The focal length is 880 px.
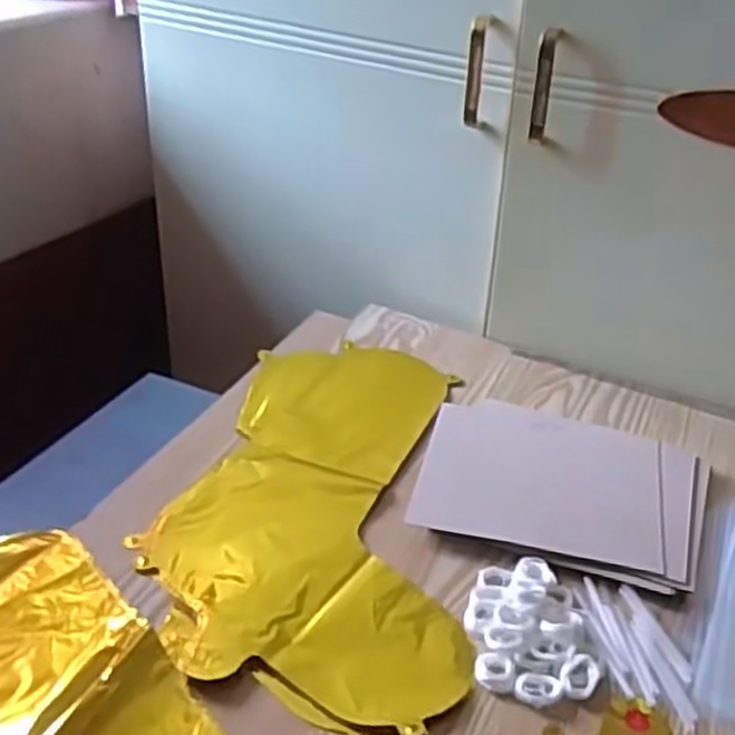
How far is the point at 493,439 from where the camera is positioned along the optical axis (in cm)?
78.2

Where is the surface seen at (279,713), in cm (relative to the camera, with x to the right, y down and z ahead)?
(-5.4, 21.2, 55.0)

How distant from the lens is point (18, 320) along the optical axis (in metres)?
1.267

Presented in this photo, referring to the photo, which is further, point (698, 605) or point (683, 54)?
point (683, 54)

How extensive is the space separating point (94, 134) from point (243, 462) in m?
0.706

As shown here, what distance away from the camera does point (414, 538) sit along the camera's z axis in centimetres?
68.2

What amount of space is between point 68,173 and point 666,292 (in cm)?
83.1

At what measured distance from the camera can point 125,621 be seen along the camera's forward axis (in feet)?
1.962

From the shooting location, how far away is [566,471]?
2.444ft

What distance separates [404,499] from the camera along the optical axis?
71.2 centimetres

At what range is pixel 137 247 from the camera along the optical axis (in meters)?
1.405

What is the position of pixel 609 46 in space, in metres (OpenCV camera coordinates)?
(0.319, -0.423, 1.142)

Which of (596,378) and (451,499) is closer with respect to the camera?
(451,499)

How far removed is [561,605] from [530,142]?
0.428 meters

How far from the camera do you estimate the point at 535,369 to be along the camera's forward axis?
35.34 inches

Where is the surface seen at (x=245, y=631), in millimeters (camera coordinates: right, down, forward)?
(-80, 174, 591)

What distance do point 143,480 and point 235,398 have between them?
133 millimetres

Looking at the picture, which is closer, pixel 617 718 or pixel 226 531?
pixel 617 718

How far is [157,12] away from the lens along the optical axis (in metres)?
1.029

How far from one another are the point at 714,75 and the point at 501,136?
18.35 inches

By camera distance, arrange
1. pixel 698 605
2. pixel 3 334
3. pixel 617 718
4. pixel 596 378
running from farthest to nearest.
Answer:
pixel 3 334 → pixel 596 378 → pixel 698 605 → pixel 617 718

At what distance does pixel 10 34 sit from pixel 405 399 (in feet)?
2.274

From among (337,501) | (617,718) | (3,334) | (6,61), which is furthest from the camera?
(3,334)
